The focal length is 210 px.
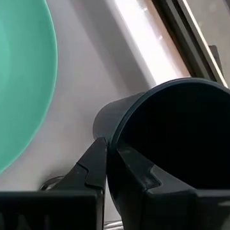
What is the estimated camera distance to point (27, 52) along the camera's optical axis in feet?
0.597

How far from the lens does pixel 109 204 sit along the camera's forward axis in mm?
226

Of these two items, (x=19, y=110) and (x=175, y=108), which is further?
(x=19, y=110)

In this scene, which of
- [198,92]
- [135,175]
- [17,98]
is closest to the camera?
[135,175]

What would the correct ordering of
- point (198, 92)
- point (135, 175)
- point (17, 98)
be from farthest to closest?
1. point (17, 98)
2. point (198, 92)
3. point (135, 175)

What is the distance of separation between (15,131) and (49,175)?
0.187ft

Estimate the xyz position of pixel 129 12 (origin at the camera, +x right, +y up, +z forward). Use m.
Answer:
(0.014, 0.104, 0.211)

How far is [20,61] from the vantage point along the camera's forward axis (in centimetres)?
18.2

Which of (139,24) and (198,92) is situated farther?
(139,24)

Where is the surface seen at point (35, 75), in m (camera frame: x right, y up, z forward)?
(-0.073, 0.036, 0.184)

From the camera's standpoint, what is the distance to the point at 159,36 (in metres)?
0.222

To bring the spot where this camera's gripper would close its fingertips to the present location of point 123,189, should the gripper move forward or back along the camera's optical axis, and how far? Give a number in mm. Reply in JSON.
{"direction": "back", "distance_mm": 25}

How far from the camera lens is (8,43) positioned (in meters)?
0.179

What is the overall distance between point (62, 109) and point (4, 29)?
3.53 inches

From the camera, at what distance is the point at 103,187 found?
0.202 ft

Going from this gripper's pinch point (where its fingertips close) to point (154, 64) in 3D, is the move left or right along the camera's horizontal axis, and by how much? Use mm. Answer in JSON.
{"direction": "right", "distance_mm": 41}

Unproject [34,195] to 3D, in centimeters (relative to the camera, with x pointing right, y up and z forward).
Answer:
(-1.4, -1.3, 3.4)

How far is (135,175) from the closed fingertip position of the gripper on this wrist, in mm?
41

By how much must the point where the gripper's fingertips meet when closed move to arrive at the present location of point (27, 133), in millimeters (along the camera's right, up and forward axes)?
(-80, 2, 74)

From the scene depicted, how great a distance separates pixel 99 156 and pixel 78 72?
14.2cm

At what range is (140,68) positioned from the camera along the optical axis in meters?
0.217

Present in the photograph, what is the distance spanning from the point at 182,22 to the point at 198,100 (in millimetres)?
133

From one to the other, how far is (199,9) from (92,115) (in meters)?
1.407

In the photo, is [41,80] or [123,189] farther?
[41,80]

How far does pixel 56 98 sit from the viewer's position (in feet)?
0.657

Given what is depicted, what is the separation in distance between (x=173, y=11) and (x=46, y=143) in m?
0.186

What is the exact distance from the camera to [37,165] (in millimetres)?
197
